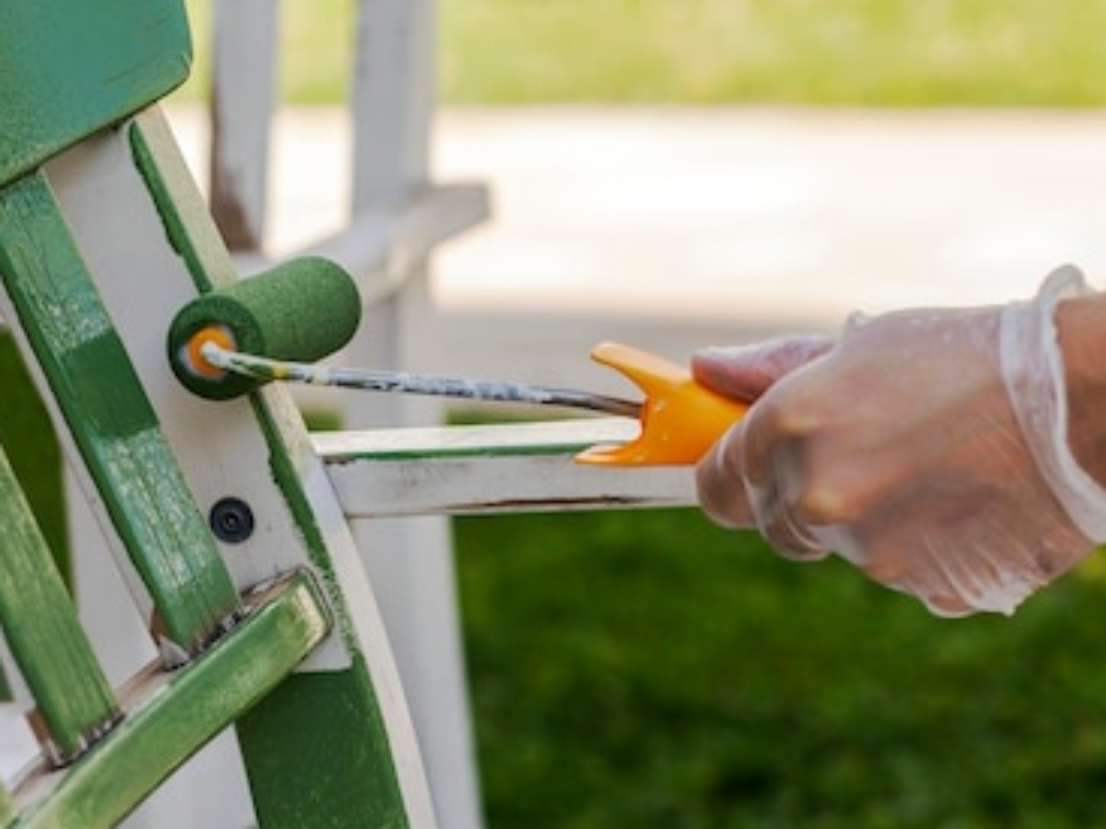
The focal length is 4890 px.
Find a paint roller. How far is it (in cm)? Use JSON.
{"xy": [326, 324], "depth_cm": 193.8}
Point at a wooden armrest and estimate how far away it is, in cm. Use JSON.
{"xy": [492, 471], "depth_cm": 199.6}
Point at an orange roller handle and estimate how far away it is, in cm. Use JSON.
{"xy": [664, 411], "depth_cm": 192.5}
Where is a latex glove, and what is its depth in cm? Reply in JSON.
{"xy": [917, 450], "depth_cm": 179.1}
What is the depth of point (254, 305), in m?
1.90
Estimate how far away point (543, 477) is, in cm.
199.5
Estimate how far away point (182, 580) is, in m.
1.90
